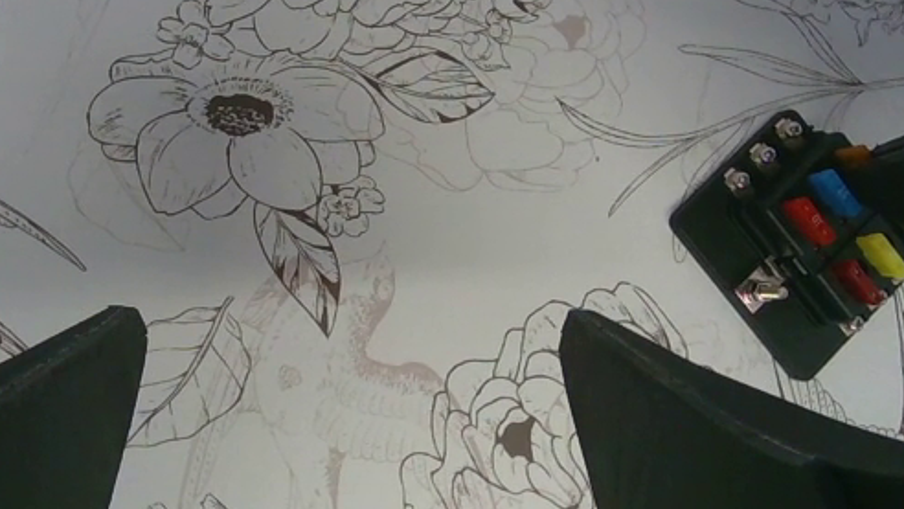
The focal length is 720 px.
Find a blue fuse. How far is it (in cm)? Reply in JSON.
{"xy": [825, 182], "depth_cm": 25.7}
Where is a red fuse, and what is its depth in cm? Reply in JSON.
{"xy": [802, 210], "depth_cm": 25.4}
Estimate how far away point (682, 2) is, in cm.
28.1
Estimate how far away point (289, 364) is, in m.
0.251
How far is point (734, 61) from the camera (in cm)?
28.3
